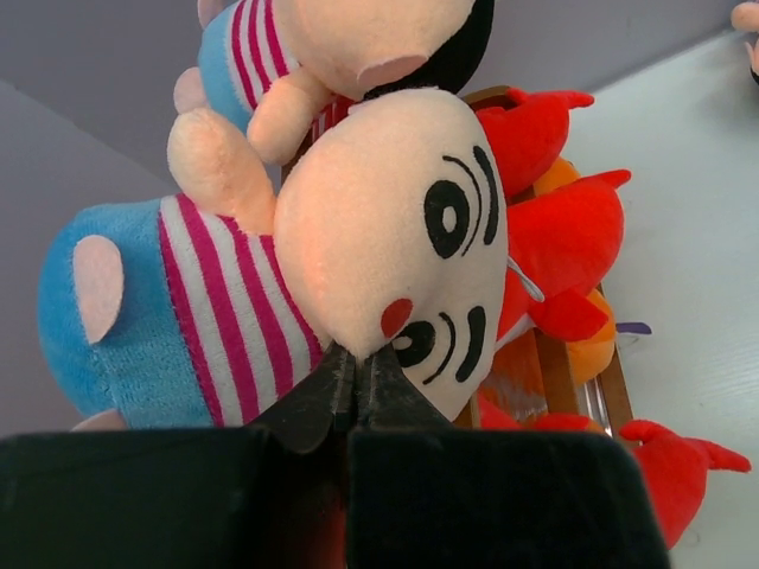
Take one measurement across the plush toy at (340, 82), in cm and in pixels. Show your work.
True span ≈ 15.4 cm
Endpoints: (177, 82), (465, 82)
Span in the image = 465 - 177 = 288 px
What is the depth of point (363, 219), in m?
0.121
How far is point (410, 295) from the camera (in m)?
0.130
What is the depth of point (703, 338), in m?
0.421
